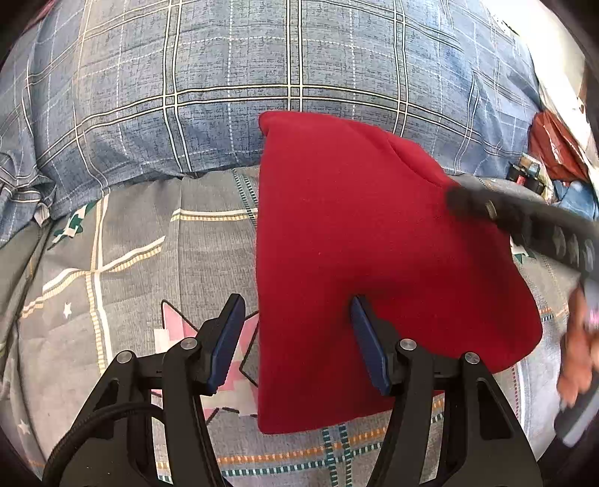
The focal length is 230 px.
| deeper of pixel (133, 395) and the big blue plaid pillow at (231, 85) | big blue plaid pillow at (231, 85) |
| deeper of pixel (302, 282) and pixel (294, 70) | pixel (294, 70) |
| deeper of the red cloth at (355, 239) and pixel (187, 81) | pixel (187, 81) |
